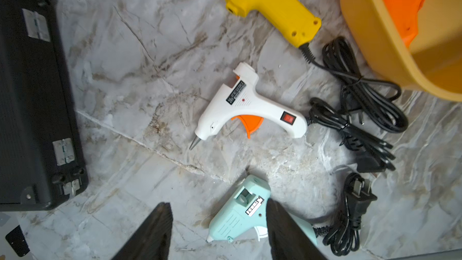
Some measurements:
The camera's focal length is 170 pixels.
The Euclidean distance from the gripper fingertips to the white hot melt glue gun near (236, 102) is 135 millimeters.
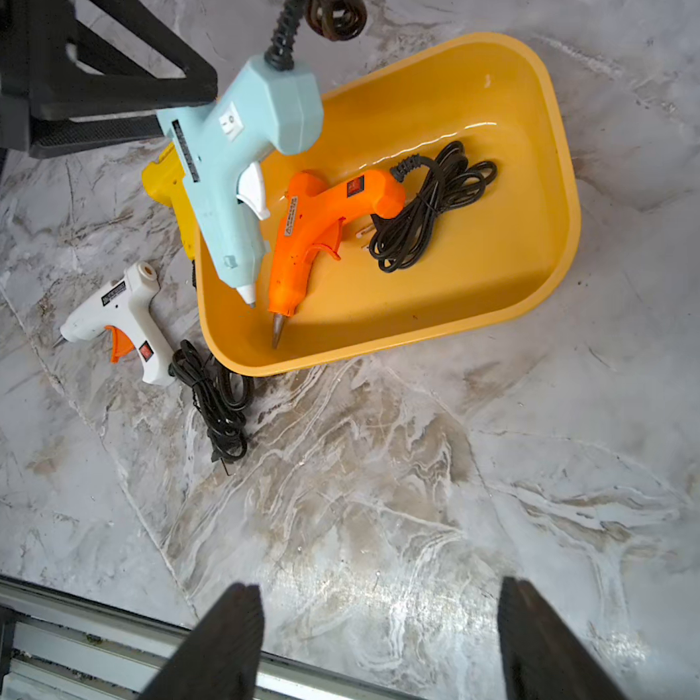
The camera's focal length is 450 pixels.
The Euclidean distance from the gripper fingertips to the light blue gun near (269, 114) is 161 millimeters.
